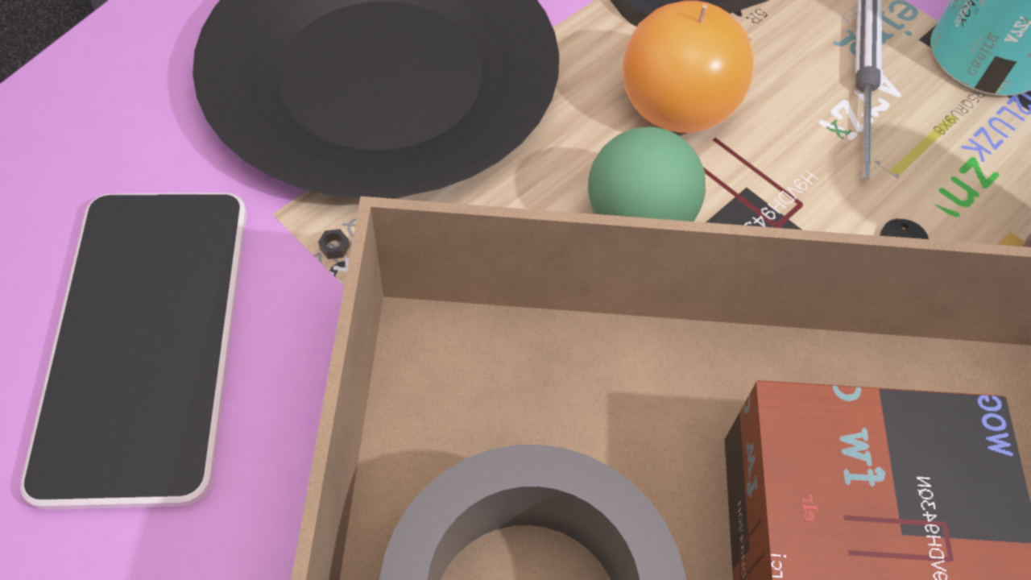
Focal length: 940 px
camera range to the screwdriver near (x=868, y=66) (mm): 525
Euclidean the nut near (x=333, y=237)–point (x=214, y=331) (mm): 74
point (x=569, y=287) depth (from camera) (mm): 428
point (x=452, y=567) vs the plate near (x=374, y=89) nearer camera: point (x=452, y=567)
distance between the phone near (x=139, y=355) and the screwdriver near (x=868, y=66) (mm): 411
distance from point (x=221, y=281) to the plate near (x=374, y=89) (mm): 142
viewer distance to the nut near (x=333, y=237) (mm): 461
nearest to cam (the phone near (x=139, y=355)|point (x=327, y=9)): phone near (x=139, y=355)
